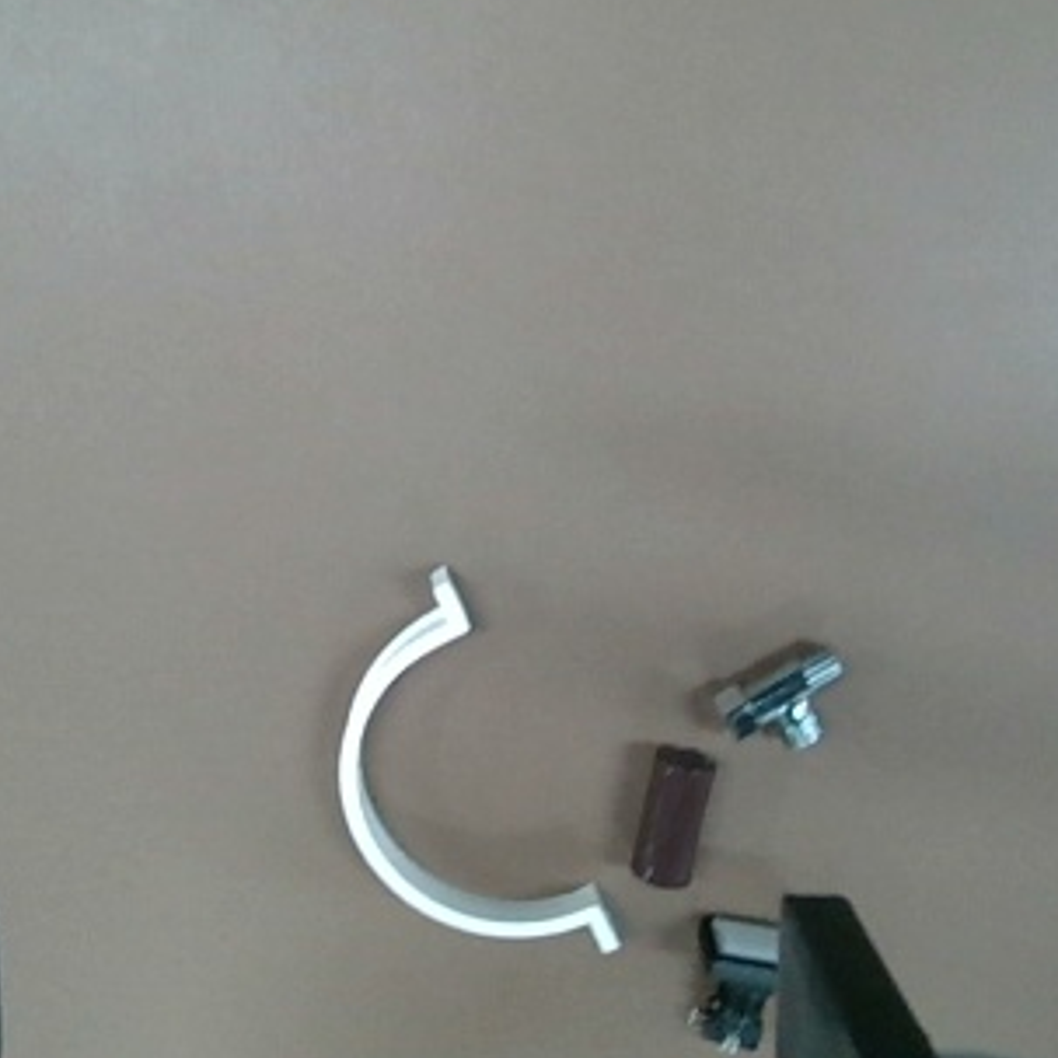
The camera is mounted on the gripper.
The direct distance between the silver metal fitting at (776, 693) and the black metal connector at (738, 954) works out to 13 cm.
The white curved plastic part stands 2 cm high.
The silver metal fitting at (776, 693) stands 2 cm high.
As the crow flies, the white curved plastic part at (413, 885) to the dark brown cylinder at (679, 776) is 14 cm.
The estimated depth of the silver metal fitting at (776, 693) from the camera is 62 cm.
